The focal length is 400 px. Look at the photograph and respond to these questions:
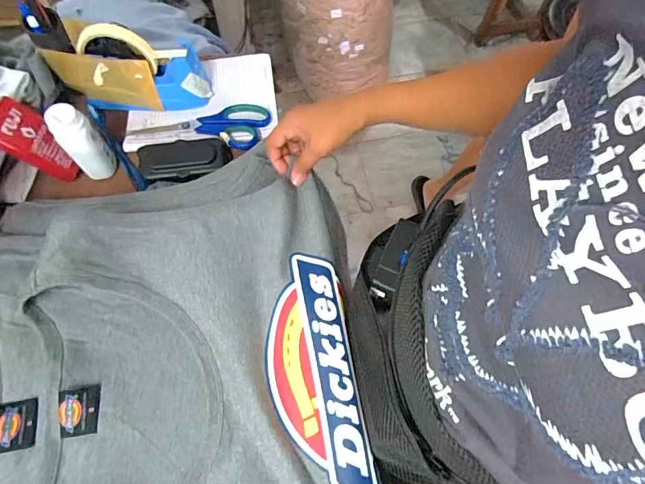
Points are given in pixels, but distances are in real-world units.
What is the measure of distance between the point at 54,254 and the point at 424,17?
1911 millimetres

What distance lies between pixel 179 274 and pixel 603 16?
0.387 meters

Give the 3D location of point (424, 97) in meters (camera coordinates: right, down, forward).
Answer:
(0.109, -0.154, 0.425)

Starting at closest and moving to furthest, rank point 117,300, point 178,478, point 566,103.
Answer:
1. point 566,103
2. point 178,478
3. point 117,300

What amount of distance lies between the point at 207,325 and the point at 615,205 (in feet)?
1.148

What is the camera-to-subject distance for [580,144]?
0.573 ft

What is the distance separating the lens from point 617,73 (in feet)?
0.549

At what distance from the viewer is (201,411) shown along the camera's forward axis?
0.376 meters

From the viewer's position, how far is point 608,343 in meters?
0.160

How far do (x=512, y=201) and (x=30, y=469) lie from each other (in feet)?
1.399

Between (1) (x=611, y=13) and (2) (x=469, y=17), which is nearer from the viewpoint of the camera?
(1) (x=611, y=13)

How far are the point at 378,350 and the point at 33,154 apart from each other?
0.457 meters

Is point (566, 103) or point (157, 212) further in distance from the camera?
point (157, 212)

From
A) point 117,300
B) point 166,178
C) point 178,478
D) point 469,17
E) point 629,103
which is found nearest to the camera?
point 629,103

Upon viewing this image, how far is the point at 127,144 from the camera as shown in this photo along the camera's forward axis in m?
0.532

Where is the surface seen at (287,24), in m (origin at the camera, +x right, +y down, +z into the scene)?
(-0.123, -0.756, 1.395)

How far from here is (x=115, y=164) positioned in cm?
51.5

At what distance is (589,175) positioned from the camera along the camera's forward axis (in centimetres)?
16.9

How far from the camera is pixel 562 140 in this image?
0.184 metres

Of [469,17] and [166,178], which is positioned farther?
[469,17]

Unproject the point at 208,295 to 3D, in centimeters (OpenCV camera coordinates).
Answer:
(-11.6, 5.4, 40.8)

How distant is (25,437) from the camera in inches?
13.82

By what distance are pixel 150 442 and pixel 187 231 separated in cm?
20.6
